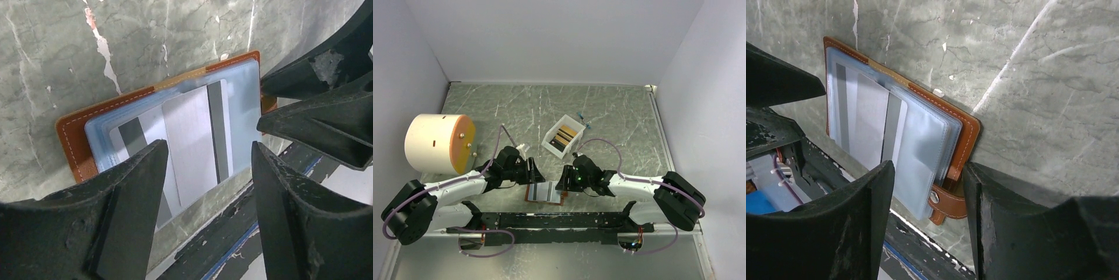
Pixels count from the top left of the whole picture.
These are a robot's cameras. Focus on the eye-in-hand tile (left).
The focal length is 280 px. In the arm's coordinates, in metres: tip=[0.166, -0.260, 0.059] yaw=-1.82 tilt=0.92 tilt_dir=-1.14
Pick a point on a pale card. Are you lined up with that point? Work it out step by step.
Pale card: pixel (196, 146)
Spot straight below the gripper: (175, 126)
Gap right in the picture ≈ 0.017 m
Gap up in the picture ≈ -0.021 m
Picture right, in the arm's axes = (cos(yaw), sin(yaw)) = (cos(-1.82), sin(-1.82)) = (-0.247, -0.969)
Picture up, in the arm's axes = (-sin(yaw), cos(yaw)) = (0.969, -0.247)
Move = gap right * picture right + gap up * picture up = 0.017 * (-0.247, -0.969) + (-0.021) * (0.969, -0.247) = (-0.025, -0.011) m
Target = tip + move = (0.166, -0.260) + (-0.025, -0.011) = (0.141, -0.271) m
Length of the move = sqrt((-0.025)^2 + (-0.011)^2) = 0.027 m
Lined up (within 0.02 m)? 0.027 >= 0.02, so no
